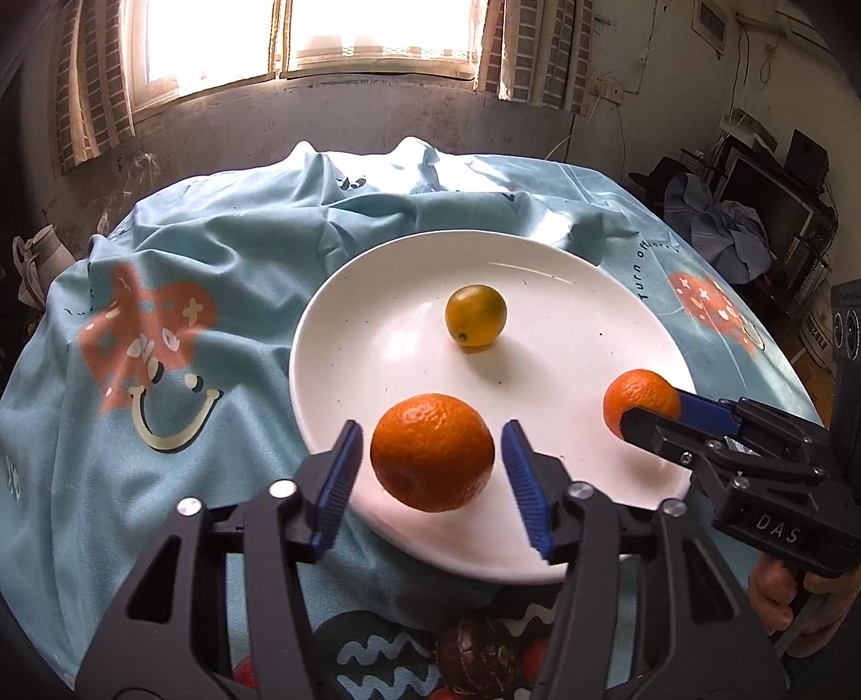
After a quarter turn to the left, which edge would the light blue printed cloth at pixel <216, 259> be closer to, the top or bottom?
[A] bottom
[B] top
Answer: [A] bottom
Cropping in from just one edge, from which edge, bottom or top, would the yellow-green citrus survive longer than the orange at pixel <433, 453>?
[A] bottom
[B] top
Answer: [A] bottom
